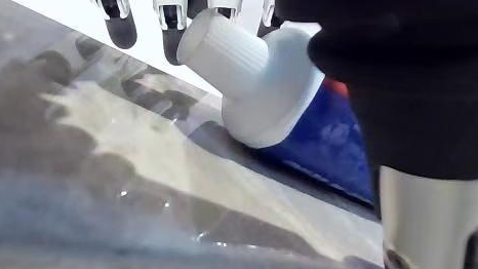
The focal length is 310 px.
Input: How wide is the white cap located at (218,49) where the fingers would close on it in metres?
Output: Approx. 0.032 m
